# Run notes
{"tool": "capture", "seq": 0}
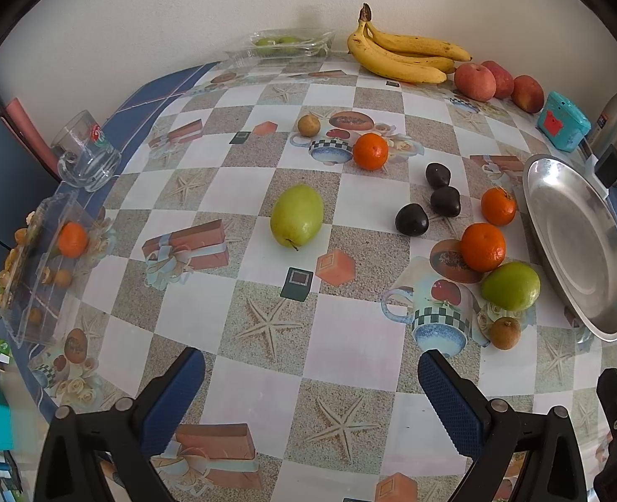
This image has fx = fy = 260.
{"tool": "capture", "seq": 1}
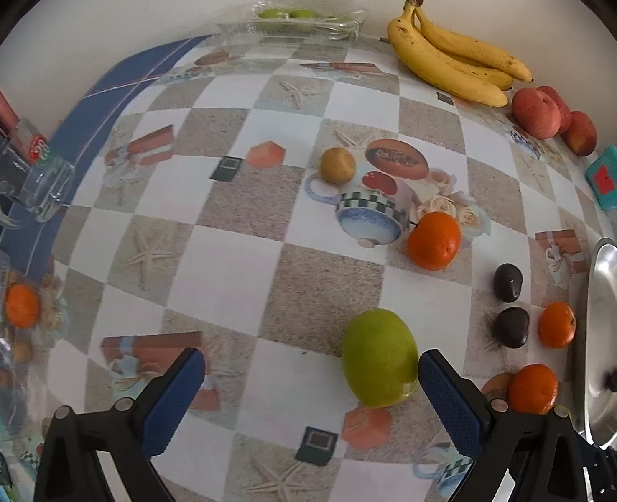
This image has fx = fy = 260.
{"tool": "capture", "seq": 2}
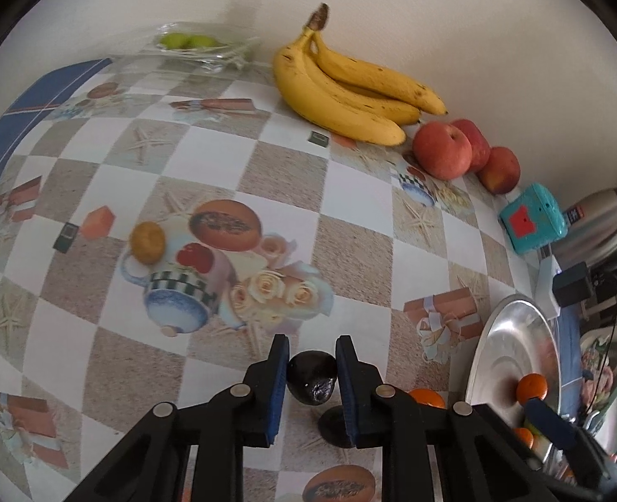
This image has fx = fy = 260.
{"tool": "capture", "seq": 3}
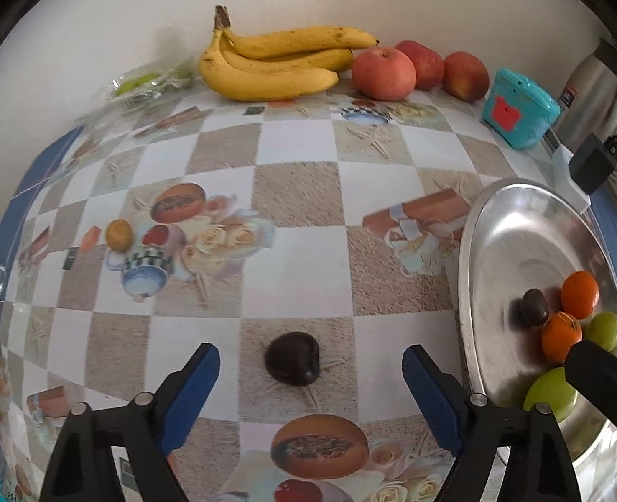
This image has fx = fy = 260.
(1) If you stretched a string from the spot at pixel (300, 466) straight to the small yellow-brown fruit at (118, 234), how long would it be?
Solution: 20.1 centimetres
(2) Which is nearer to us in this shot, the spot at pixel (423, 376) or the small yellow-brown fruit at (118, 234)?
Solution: The spot at pixel (423, 376)
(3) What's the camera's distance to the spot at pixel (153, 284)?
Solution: 15.8 centimetres
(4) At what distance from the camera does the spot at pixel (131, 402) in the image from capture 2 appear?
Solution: 10.7 centimetres
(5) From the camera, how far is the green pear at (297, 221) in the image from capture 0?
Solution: 18.2 centimetres
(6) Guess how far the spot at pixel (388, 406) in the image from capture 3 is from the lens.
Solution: 11.9 centimetres
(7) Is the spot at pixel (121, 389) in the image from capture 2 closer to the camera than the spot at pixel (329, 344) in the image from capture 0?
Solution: Yes
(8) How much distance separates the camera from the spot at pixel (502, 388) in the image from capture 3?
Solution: 11.4 centimetres
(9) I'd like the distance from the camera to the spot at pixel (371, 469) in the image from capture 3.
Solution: 10.0 centimetres
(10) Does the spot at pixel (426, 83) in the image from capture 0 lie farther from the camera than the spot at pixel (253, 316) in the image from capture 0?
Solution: Yes
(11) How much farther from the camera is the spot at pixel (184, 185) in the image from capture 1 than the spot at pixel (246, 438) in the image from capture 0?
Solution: 4.3 centimetres
